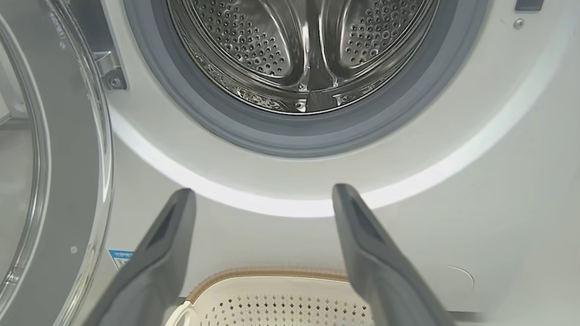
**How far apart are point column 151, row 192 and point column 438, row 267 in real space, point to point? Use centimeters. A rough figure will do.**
40 cm

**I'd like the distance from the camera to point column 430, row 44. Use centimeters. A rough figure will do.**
36 cm

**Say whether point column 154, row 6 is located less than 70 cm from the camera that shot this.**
yes

